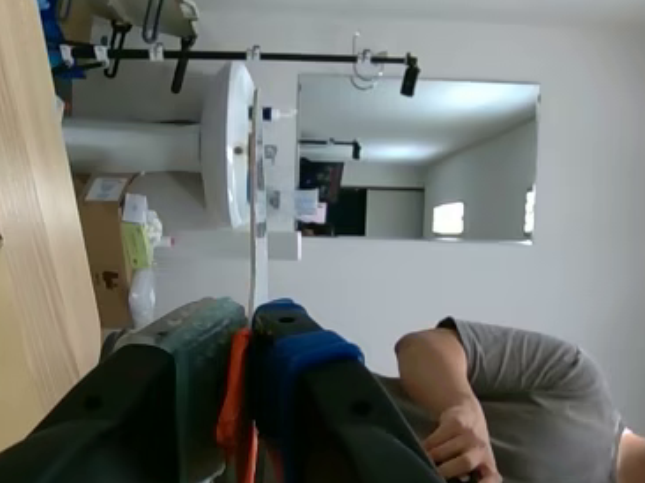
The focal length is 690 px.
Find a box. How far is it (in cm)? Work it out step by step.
Pixel: (99, 193)
Edge pixels: (103, 175), (103, 328)
Span in the image = 328 − 175 = 153 px
Actual span ≈ 48.9 cm
Depth = focal length × actual span / span in the image = 690 × 48.9 / 153 = 220.5 cm
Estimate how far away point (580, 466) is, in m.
1.018
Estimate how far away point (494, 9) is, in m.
2.302
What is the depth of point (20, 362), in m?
0.191
